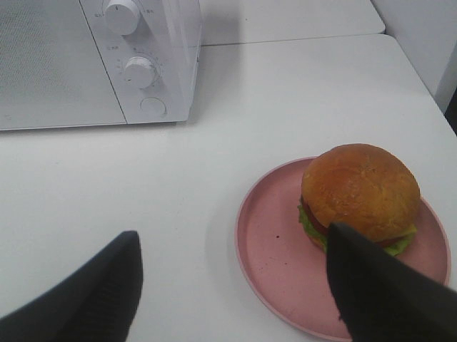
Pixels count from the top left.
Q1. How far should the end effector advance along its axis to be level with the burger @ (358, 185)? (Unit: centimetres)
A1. 18.4

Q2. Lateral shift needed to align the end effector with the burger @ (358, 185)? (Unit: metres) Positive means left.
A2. -0.118

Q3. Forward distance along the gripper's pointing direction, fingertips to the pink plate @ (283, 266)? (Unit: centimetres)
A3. 20.4

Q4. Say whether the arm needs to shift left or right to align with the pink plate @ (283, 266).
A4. right

